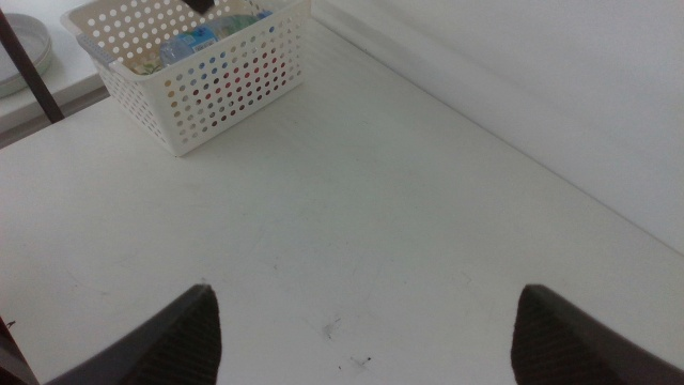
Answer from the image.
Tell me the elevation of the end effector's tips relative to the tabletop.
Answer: 15.0in
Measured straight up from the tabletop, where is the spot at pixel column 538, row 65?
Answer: 4.8in
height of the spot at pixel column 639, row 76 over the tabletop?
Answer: 6.7in
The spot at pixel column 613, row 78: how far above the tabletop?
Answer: 6.0in
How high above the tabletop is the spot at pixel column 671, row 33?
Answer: 8.9in
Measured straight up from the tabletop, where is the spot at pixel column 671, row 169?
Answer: 3.4in
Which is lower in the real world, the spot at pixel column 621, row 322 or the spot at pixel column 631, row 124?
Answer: the spot at pixel column 621, row 322
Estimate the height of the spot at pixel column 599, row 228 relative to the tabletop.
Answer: 0.0in
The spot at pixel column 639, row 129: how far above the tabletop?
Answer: 4.4in
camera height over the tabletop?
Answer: 19.5in
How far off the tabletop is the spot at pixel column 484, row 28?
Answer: 5.2in
